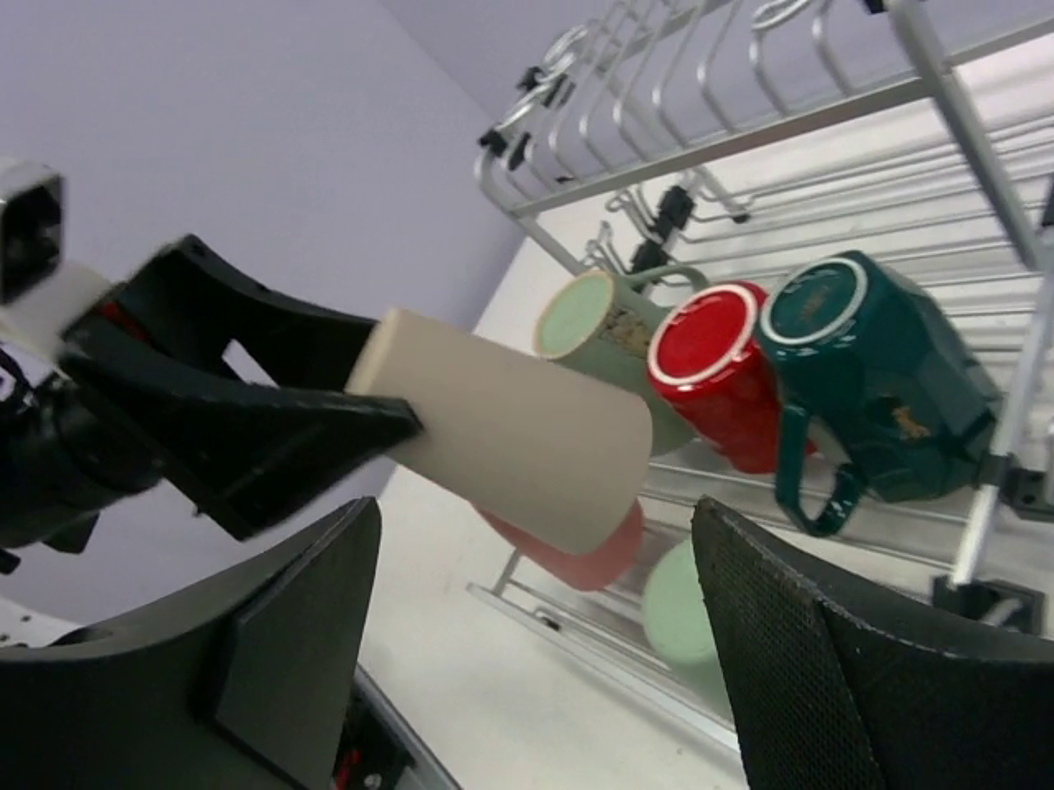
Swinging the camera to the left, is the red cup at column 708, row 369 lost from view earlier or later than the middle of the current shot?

earlier

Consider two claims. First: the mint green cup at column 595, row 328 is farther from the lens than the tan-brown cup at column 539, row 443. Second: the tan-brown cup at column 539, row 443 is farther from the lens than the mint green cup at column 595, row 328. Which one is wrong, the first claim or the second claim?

the second claim

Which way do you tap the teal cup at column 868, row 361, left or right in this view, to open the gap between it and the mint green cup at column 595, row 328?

right

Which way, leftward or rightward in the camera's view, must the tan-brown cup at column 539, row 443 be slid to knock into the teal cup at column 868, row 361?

rightward

